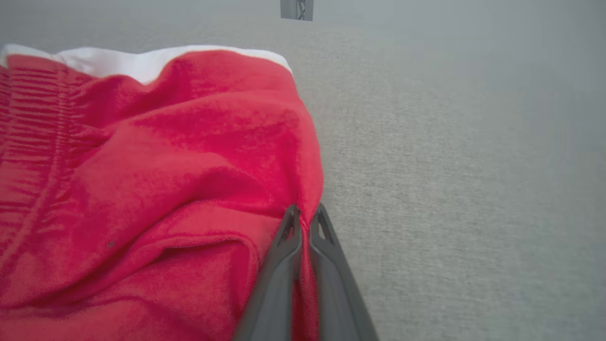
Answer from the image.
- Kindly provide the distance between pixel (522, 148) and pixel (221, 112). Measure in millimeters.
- ~187 mm
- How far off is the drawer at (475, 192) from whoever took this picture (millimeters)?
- I'd need a view that shows the drawer, and this one doesn't.
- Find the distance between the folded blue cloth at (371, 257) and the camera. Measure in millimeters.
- I can't find the folded blue cloth in this picture.
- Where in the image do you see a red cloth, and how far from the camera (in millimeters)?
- (155, 180), 104 mm
